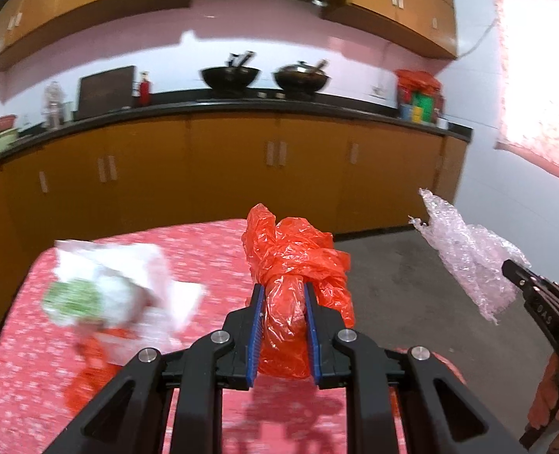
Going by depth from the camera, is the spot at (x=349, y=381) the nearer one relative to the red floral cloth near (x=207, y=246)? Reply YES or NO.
YES
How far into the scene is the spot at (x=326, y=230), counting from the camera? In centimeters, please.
135.9 centimeters
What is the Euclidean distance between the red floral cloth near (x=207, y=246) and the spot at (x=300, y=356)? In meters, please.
0.375 meters
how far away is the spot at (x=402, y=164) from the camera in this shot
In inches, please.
50.9 inches
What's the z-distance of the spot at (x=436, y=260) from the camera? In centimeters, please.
129.9 centimeters
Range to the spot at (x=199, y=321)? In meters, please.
0.291 meters
